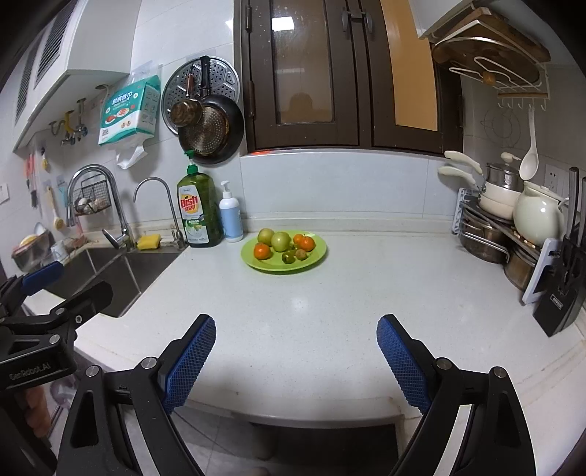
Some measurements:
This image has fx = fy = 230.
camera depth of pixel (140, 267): 59.3cm
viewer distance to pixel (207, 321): 10.5cm
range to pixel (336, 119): 61.4cm
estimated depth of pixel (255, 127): 64.9cm
